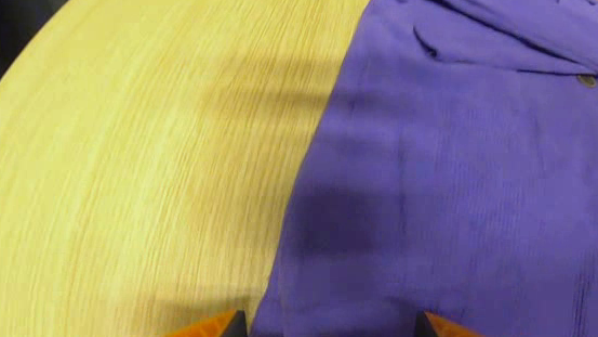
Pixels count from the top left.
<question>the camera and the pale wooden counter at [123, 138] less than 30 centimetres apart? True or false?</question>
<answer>True</answer>
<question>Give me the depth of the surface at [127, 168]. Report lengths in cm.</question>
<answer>Approximately 20.0 centimetres</answer>
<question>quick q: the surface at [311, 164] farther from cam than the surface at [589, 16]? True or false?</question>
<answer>False</answer>
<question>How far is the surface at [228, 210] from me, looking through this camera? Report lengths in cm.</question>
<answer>Approximately 18.9 centimetres</answer>
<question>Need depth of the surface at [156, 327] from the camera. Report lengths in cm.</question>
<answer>Approximately 15.8 centimetres</answer>
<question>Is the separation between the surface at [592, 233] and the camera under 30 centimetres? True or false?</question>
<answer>True</answer>
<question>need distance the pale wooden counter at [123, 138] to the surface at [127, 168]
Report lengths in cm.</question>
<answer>Approximately 2.6 centimetres</answer>
